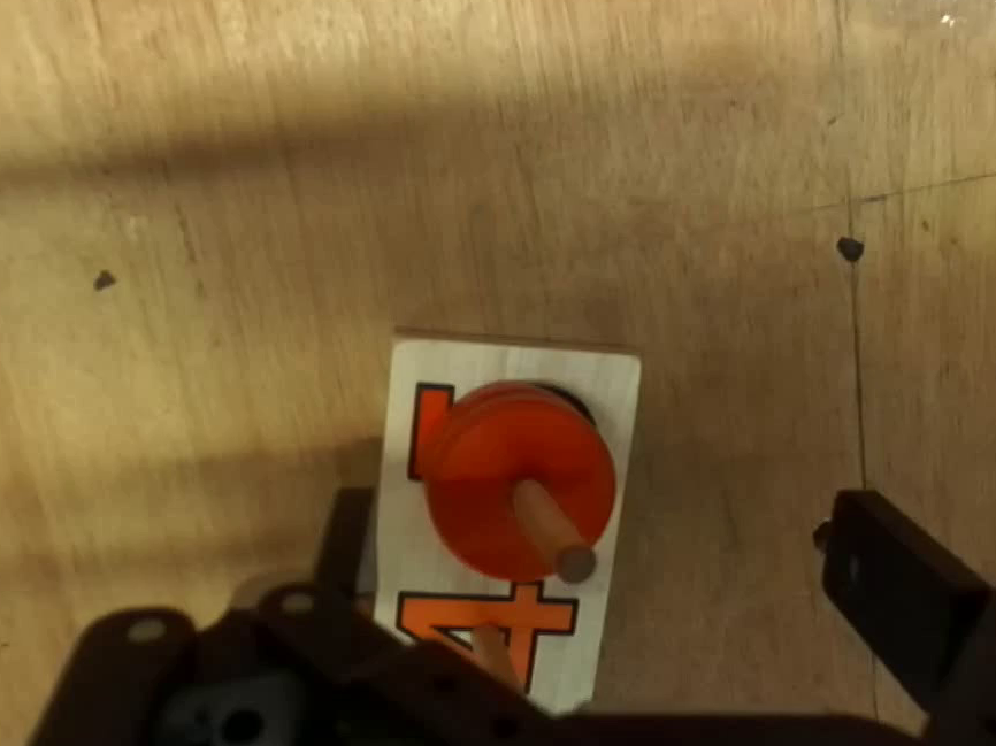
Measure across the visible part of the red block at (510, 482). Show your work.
Actual size ≈ 4.0 cm
Endpoints: (437, 531), (594, 428)
Size in pixels = √((594 − 437)² + (531 − 428)²) = 188 px
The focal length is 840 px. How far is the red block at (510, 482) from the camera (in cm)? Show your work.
Distance = focal length × actual size / size in pixels = 840 × 4.0 / 188 = 17.9 cm
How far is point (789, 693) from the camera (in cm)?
21.7
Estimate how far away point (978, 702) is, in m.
0.088
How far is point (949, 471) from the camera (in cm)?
20.6
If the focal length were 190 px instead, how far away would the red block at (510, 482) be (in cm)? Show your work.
Distance = focal length × actual size / size in pixels = 190 × 4.0 / 188 = 4.0 cm
